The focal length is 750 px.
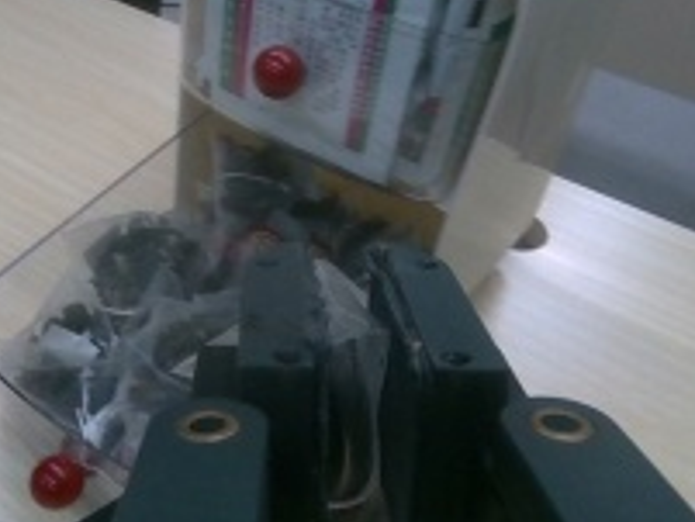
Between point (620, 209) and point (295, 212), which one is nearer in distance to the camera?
point (295, 212)

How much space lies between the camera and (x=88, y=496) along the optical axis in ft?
0.823

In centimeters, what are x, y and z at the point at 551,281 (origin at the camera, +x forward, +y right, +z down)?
(42.0, 10.9, 1.1)

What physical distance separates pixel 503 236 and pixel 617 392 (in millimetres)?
88

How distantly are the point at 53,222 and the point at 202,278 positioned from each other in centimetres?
14.6

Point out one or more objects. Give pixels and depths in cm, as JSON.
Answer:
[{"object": "small red knob", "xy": [57, 478], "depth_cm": 22.7}]

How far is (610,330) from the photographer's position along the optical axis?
1.306 feet

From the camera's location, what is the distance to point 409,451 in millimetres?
79

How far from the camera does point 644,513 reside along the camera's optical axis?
0.200 feet

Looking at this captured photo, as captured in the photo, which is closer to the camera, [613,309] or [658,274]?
[613,309]

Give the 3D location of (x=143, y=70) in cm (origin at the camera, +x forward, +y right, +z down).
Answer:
(53.1, -14.8, -13.8)

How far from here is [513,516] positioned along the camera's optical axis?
0.070 meters

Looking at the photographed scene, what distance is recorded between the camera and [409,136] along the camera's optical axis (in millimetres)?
250

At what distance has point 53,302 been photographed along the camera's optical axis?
274 mm

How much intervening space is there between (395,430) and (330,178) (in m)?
0.245

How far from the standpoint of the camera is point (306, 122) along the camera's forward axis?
0.857 ft

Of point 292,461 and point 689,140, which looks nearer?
point 292,461

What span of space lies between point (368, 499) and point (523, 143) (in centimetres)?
23.9
